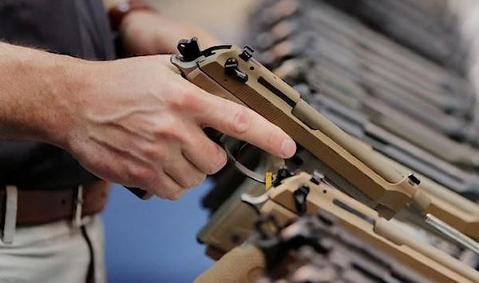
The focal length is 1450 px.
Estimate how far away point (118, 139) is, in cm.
126.1
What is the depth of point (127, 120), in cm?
125.3
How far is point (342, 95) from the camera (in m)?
1.925
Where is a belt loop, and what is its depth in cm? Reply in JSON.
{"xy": [78, 208], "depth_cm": 152.6}
